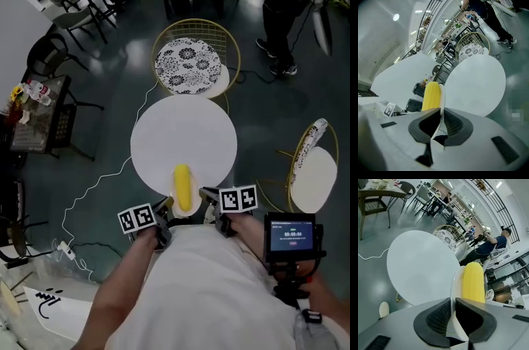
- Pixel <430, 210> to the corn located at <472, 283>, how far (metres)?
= 3.24
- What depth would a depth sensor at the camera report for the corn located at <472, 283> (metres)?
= 0.12
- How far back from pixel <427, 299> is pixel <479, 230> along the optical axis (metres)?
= 3.91
